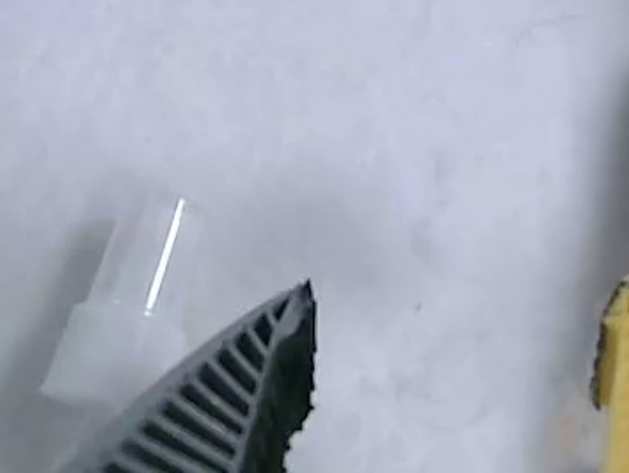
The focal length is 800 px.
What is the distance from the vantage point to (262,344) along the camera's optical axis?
0.384 feet

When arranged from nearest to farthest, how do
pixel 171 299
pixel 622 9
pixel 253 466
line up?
1. pixel 253 466
2. pixel 171 299
3. pixel 622 9

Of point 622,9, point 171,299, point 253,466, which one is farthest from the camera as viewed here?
point 622,9

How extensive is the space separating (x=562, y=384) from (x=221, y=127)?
98mm

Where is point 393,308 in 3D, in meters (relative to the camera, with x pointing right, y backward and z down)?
(0.018, -0.180, 0.016)

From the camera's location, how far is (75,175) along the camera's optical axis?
7.22 inches

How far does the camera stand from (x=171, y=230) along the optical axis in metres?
0.176

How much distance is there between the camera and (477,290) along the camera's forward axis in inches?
7.24

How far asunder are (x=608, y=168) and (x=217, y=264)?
3.98 inches

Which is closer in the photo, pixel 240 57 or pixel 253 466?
pixel 253 466

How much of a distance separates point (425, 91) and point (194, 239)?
7.0 cm

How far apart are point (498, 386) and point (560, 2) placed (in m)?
0.110

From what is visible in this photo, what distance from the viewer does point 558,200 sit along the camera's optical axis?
195 millimetres

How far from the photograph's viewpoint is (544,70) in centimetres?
20.8

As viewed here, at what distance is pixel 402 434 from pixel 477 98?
0.087 meters

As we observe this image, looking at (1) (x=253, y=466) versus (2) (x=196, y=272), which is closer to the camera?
(1) (x=253, y=466)

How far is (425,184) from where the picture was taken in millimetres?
192

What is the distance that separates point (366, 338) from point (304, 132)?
0.052m

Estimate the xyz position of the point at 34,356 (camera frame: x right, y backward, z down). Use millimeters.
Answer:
(-56, -169, 24)

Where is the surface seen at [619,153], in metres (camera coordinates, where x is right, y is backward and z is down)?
(0.079, -0.201, -0.021)

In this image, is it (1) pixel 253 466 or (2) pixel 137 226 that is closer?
(1) pixel 253 466

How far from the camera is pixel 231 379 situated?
10.9cm

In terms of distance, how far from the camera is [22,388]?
0.550 feet
